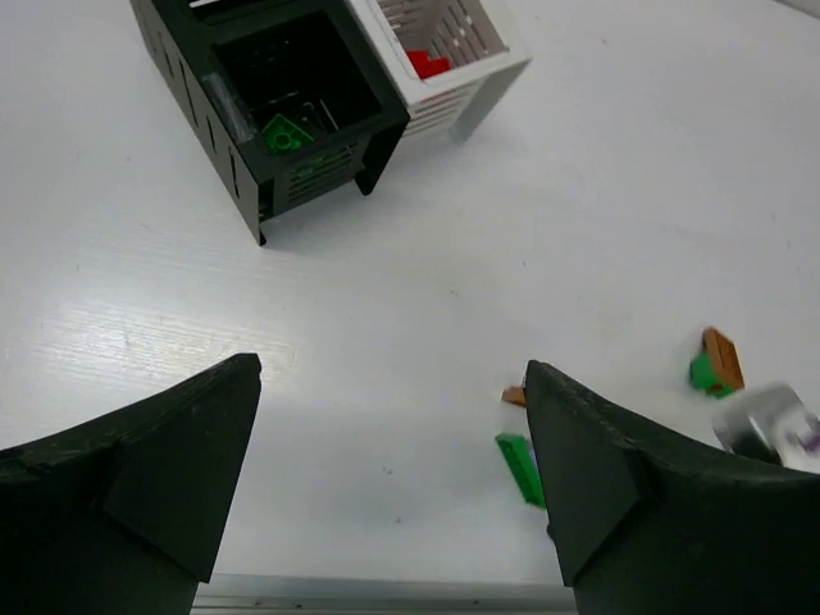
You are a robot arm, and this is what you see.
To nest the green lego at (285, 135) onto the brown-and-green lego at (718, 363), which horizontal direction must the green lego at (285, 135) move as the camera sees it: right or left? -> right
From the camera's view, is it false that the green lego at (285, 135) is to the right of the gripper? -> yes
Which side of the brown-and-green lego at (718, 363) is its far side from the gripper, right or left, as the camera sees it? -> right
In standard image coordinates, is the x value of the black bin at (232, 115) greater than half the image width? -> no
